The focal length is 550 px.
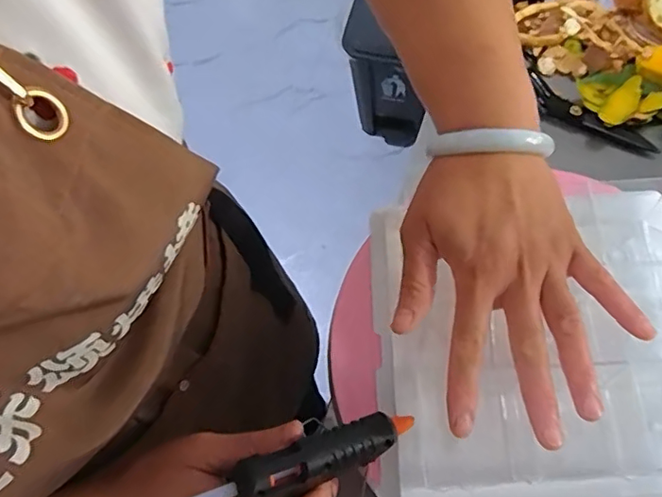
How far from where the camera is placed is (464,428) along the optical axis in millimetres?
287

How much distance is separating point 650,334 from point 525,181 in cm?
11.1

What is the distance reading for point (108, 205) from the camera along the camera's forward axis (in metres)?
0.26

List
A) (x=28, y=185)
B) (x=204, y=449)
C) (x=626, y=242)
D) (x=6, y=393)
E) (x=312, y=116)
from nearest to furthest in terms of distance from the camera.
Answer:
(x=28, y=185) → (x=6, y=393) → (x=204, y=449) → (x=626, y=242) → (x=312, y=116)

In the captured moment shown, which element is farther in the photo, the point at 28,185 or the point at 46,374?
the point at 46,374

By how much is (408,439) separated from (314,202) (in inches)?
45.61

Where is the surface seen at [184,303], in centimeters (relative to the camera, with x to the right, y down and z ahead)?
(-9.2, 3.6, 36.3)

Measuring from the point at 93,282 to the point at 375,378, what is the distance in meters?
0.20

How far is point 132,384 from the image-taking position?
324mm

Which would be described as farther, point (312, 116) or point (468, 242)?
point (312, 116)

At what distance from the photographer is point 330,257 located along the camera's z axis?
136.9 centimetres

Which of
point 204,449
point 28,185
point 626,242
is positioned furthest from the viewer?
point 626,242

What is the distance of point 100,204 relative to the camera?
262 millimetres

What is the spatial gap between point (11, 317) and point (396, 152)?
1.29 m

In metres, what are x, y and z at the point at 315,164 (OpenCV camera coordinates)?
(-0.035, -0.226, 1.521)

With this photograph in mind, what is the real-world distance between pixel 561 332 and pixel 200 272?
0.23m

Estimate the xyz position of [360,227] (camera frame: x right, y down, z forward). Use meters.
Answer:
(0.079, -0.052, 1.388)

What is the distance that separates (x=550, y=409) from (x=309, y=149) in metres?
1.33

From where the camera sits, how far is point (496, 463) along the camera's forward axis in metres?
0.33

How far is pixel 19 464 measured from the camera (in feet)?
0.87

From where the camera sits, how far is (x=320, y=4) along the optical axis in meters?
1.61

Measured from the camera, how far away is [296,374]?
68.6 centimetres
